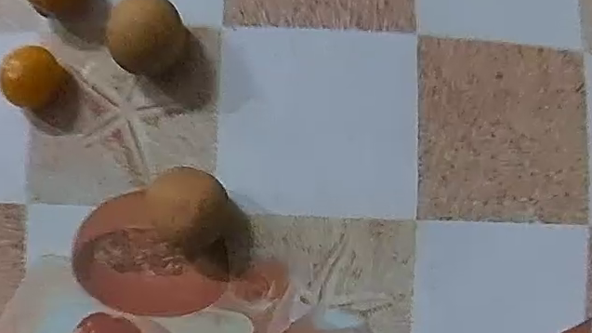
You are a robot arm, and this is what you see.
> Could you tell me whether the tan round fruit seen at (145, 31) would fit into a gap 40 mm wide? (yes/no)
Yes
